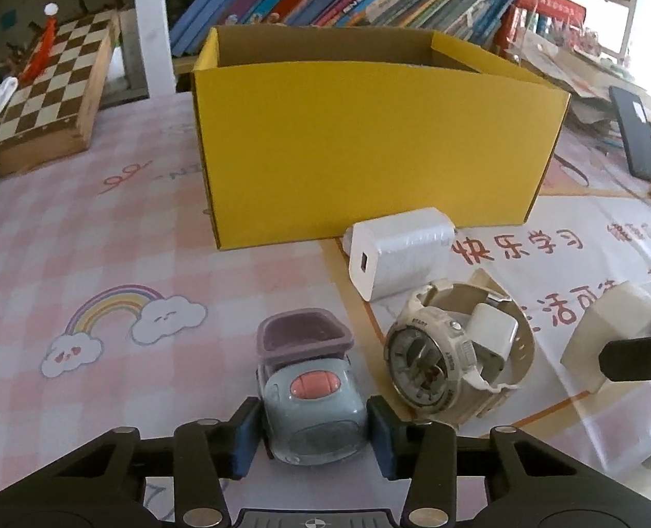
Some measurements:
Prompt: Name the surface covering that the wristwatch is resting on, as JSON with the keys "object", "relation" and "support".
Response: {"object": "wristwatch", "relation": "on", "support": "tablecloth"}

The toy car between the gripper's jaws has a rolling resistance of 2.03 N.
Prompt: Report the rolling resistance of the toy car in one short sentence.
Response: The toy car's rolling resistance is 2.03 N.

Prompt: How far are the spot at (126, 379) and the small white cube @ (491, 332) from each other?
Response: 183 millimetres

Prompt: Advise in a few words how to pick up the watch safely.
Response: Grip the strap gently, avoiding the dial.

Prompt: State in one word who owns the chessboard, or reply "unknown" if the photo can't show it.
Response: Unknown

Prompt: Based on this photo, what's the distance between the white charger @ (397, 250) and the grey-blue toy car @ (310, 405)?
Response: 101 millimetres

